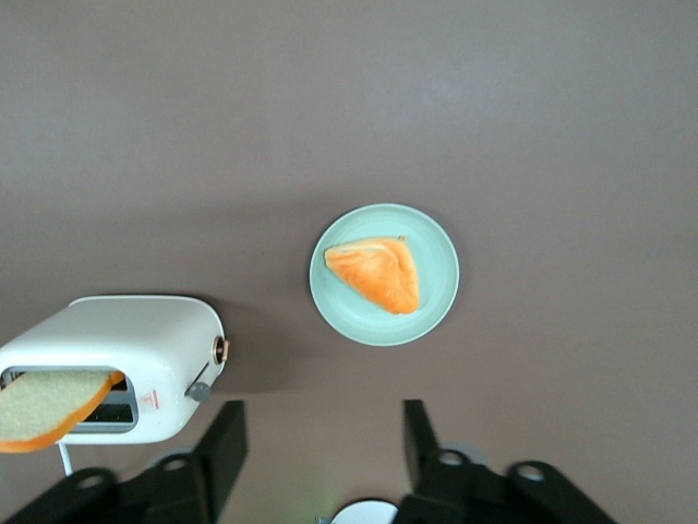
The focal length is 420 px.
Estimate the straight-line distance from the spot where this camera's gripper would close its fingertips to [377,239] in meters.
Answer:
0.411

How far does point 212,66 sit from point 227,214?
184 millimetres

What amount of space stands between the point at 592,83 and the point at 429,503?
579mm

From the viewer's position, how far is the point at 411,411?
0.457 feet

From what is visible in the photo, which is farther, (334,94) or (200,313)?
(200,313)

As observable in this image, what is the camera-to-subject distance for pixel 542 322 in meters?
0.599

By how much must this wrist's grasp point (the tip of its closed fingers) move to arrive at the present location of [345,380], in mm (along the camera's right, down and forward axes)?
(-3, 123, 477)

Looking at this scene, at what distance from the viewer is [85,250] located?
1.913 ft

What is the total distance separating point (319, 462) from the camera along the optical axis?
26.58 inches

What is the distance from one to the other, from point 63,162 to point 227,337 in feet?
1.050

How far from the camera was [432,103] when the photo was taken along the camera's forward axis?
521 millimetres

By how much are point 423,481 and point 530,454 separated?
2.215 feet

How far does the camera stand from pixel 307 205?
22.02 inches

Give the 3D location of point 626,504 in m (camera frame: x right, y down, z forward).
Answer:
(0.450, 0.399, 0.687)

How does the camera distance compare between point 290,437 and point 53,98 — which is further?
point 290,437

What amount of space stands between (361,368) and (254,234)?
0.250m

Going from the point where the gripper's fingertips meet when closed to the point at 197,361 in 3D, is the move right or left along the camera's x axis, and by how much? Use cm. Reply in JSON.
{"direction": "left", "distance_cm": 18.1}

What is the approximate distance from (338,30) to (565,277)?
439 millimetres

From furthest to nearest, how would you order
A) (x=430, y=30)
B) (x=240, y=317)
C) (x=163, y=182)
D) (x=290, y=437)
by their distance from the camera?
(x=290, y=437) > (x=240, y=317) > (x=163, y=182) > (x=430, y=30)

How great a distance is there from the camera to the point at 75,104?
1.736 ft

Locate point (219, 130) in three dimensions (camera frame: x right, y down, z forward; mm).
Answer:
(-171, -169, 535)

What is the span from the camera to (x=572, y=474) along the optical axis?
26.48 inches

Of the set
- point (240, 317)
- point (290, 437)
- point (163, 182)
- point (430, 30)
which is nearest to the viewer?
point (430, 30)

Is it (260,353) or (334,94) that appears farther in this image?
(260,353)

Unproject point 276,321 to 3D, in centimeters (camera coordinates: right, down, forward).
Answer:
(-11.1, 8.4, 60.7)

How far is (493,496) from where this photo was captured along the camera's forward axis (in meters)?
0.096

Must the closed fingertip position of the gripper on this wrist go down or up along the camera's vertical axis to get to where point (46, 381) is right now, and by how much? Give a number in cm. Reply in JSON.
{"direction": "down", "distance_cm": 7.8}
